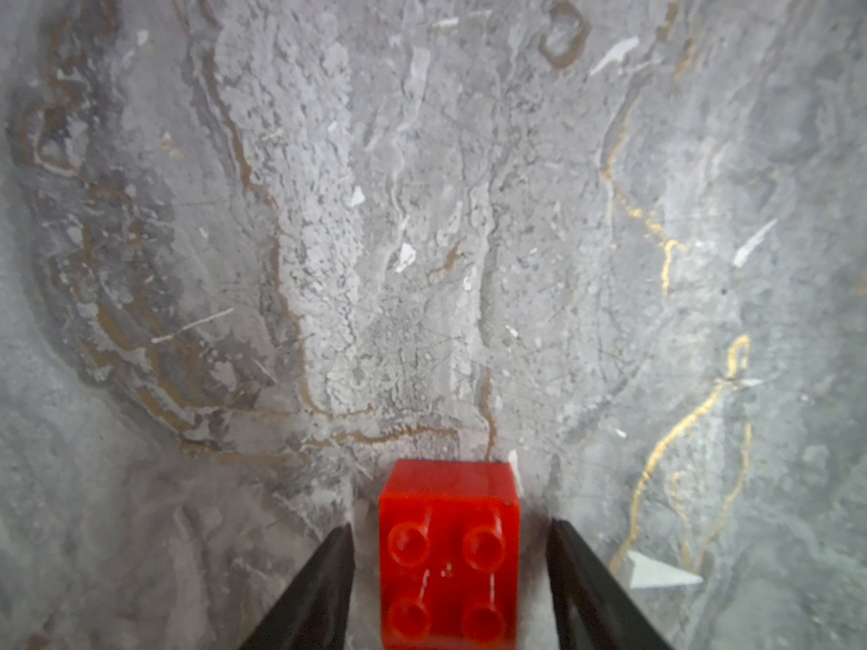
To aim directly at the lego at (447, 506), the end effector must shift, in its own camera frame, up.
